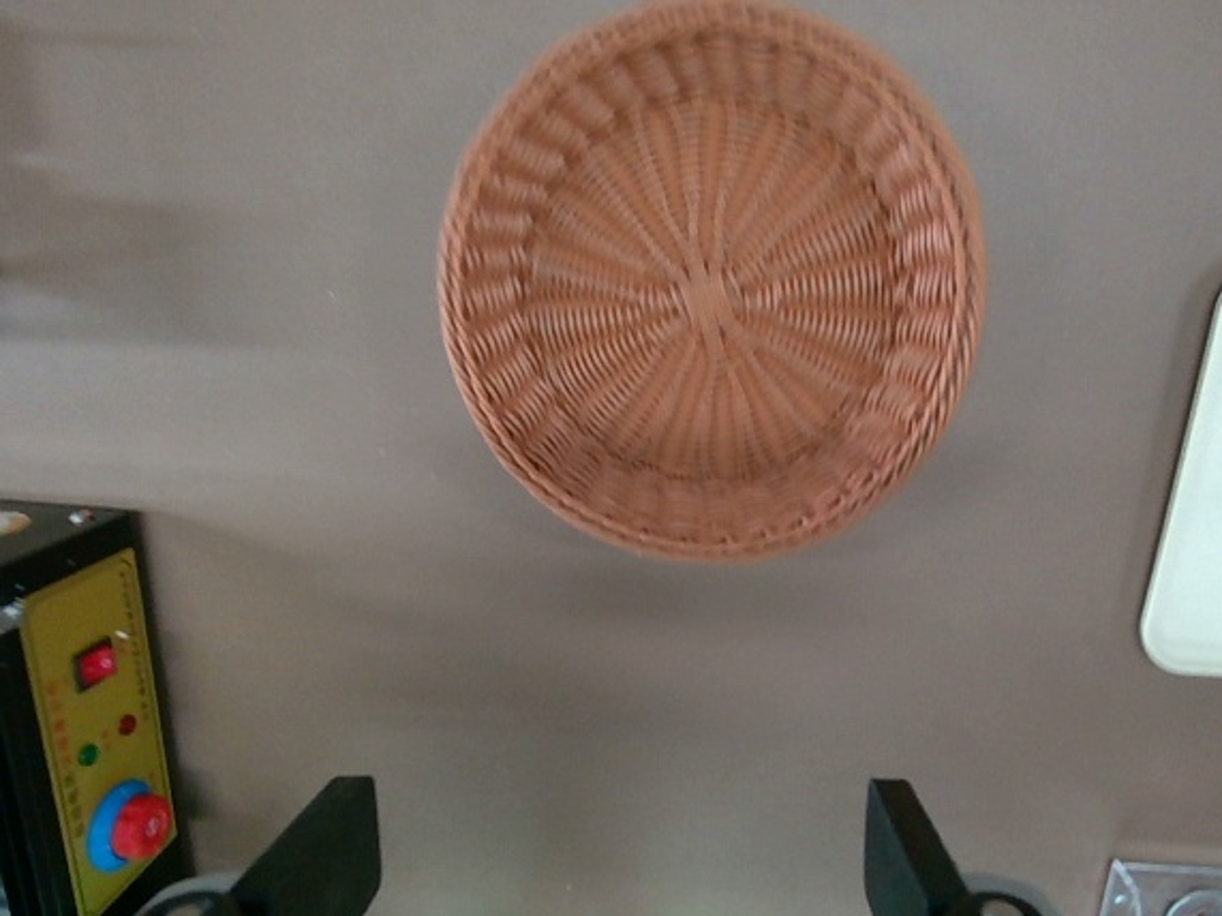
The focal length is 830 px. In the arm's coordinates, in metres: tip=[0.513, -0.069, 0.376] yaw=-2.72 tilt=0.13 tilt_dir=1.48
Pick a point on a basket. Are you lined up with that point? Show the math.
Basket: at (713, 281)
Spot straight below the gripper: (704, 446)
Gap right in the image: about 0.007 m
Gap up in the image: about 0.098 m
Image right, in the arm's axes = (cos(yaw), sin(yaw)) = (cos(-2.72), sin(-2.72)) = (-0.912, -0.409)
Image up, in the arm's axes = (-sin(yaw), cos(yaw)) = (0.409, -0.912)
Move = gap right * image right + gap up * image up = 0.007 * (-0.912, -0.409) + 0.098 * (0.409, -0.912) = (0.034, -0.092) m
Target = tip + move = (0.513, -0.069) + (0.034, -0.092) = (0.547, -0.161) m
Length of the move = sqrt(0.034^2 + (-0.092)^2) = 0.098 m
Lined up (within 0.02 m)? 0.098 >= 0.02, so no
